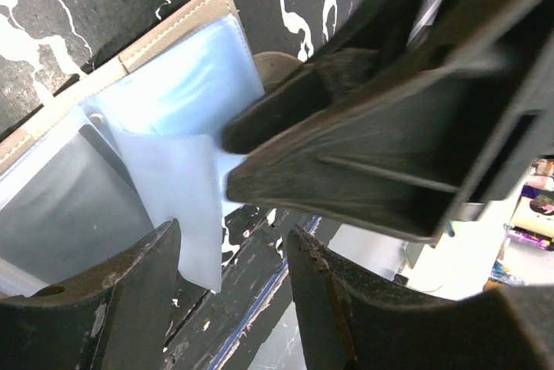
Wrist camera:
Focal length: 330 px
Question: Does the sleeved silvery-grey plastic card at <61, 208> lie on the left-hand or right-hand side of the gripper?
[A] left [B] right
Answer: [A] left

